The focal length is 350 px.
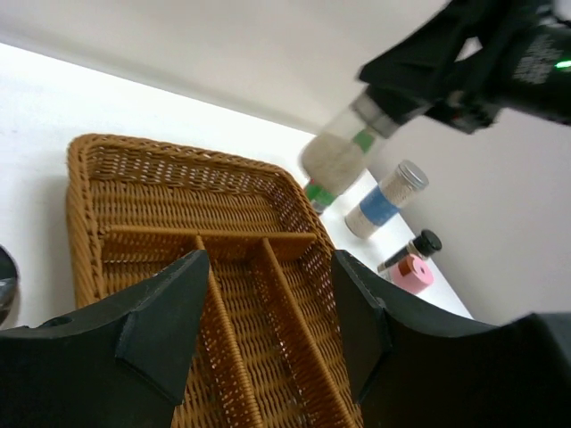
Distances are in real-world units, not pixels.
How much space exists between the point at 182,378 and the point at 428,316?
7.9 cm

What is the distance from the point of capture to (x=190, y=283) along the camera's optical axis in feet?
0.40

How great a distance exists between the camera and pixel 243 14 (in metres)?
0.57

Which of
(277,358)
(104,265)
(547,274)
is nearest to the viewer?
(104,265)

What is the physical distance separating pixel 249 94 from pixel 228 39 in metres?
0.13

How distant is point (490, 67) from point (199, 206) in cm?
33.2

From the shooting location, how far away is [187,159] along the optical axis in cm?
41.8

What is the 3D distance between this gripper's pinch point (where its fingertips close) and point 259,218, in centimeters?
34.0

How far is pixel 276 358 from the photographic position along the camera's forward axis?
0.36 metres

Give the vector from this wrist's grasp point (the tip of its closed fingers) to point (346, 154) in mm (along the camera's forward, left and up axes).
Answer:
(180, -69, 77)

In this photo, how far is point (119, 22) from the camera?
1.671 ft

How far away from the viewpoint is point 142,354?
0.08m

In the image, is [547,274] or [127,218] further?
[547,274]

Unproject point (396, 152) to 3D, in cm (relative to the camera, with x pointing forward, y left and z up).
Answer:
(89.4, -30.3, 17.2)

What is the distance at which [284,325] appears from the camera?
14.25 inches

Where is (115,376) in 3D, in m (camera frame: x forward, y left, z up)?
(0.067, 0.032, -0.031)

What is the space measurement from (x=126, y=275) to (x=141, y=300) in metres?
0.27

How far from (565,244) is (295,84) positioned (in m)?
0.59

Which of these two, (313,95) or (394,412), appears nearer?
(394,412)

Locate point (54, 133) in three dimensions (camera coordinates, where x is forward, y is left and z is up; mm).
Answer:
(401, 261, 100)

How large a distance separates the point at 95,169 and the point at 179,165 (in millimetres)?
93

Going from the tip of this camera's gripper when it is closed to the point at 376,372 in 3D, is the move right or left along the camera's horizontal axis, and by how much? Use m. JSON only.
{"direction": "right", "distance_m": 0.028}

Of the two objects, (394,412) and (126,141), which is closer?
(394,412)

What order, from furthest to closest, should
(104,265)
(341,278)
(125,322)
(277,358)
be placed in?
(277,358)
(104,265)
(341,278)
(125,322)

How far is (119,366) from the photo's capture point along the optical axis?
2.70 inches

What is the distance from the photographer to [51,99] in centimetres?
43.2

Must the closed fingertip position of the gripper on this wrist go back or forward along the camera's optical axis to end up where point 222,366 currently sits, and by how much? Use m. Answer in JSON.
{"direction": "forward", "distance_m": 0.141}
